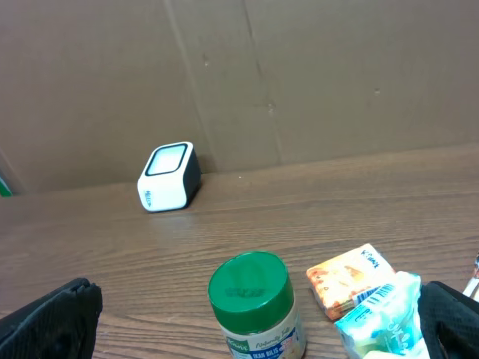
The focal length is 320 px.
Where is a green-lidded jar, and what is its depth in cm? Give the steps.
Position in the image: (251, 305)
Opposite edges: (217, 319), (294, 300)
Size in pixels = √((294 - 217)² + (319 - 300)²) = 79 px
Real size ≈ 6.0 cm
Depth = focal length × real size / size in pixels = 320 × 6.0 / 79 = 24.3 cm
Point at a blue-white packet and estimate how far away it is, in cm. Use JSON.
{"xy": [382, 318], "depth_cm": 23.6}
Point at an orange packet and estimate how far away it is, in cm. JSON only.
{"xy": [350, 277], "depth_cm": 30.6}
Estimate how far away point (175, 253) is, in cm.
45.8
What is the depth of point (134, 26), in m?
0.60
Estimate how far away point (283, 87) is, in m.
0.59
